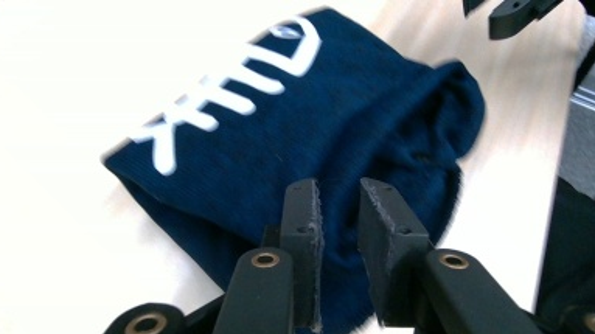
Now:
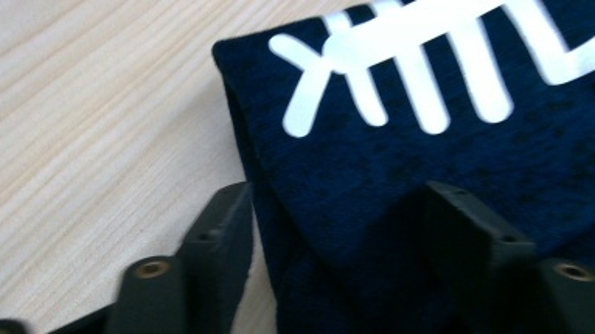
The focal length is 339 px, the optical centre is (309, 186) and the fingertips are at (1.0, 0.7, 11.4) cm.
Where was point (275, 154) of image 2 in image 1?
[165, 189]
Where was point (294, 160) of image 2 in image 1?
[176, 185]
